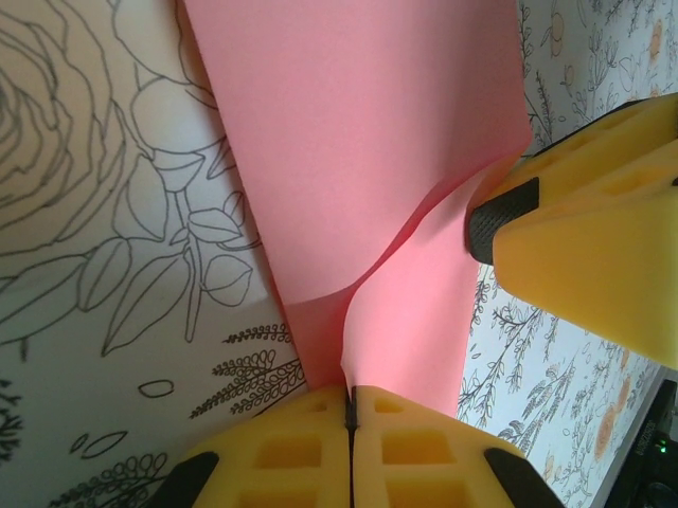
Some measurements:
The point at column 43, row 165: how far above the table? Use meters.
Its height is 0.000 m.
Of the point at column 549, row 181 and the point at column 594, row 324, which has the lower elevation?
It's the point at column 549, row 181.
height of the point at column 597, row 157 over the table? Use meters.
Its height is 0.027 m.
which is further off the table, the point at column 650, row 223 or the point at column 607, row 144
The point at column 650, row 223 is higher.
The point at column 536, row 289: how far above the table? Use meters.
Its height is 0.029 m.
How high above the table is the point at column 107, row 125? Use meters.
It's 0.000 m up.
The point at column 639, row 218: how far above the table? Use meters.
It's 0.047 m up.
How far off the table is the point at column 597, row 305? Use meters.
Its height is 0.041 m.
